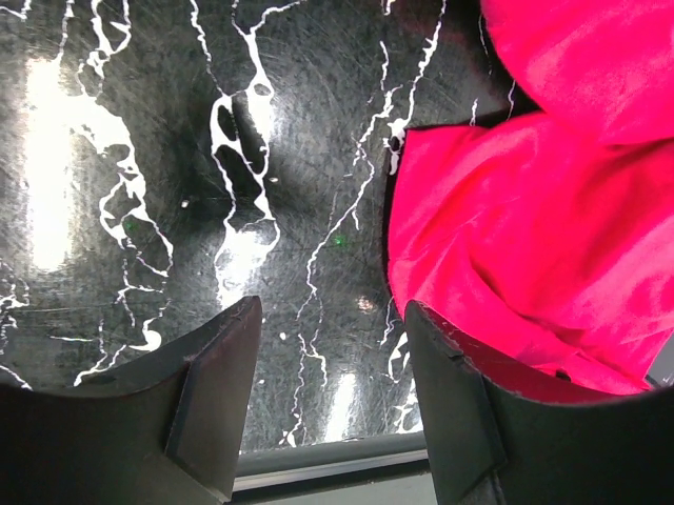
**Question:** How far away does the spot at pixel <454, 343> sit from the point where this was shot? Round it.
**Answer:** approx. 10 centimeters

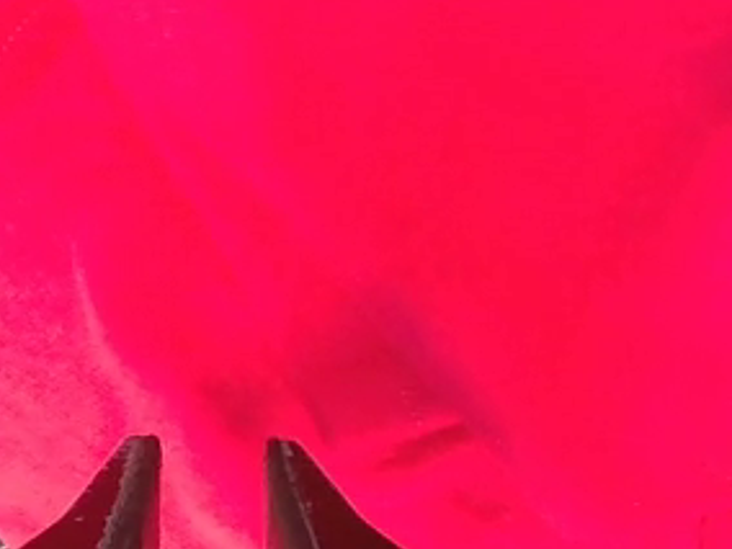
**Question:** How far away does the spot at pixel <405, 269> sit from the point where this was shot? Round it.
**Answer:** approx. 13 centimeters

